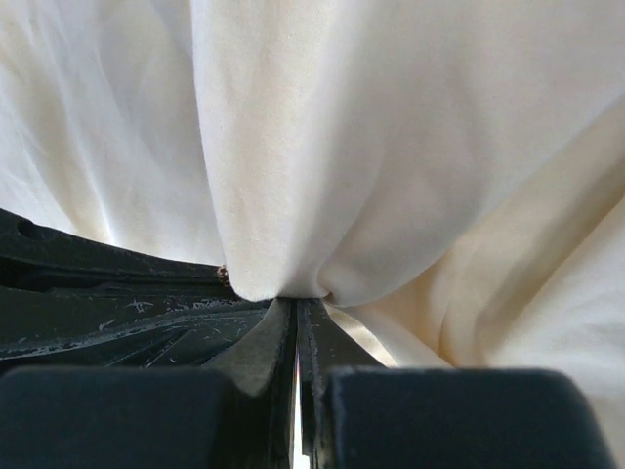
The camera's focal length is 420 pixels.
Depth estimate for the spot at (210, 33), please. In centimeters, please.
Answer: 11.4cm
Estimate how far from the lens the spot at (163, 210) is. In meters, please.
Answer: 0.200m
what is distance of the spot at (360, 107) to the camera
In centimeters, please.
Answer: 12.3cm
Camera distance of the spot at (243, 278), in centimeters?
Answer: 13.3cm
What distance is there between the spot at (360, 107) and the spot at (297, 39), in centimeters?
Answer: 2.6cm
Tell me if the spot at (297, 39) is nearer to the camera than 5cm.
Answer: Nope
